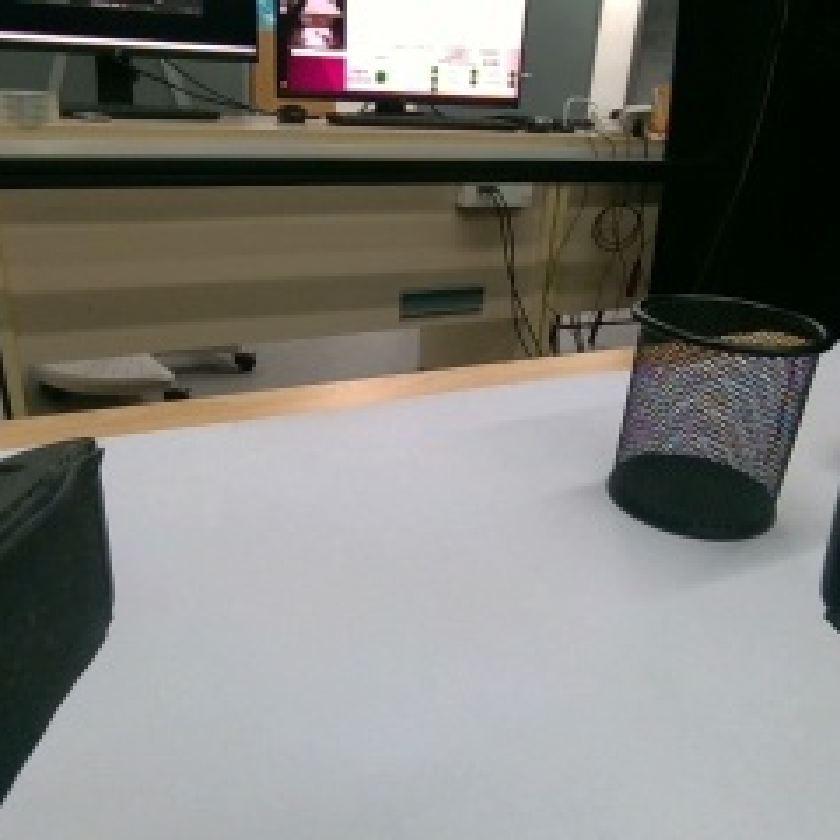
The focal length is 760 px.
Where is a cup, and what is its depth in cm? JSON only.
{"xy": [729, 351], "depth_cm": 32.3}
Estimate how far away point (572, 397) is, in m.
0.53
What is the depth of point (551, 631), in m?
0.30
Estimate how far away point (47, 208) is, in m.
1.31
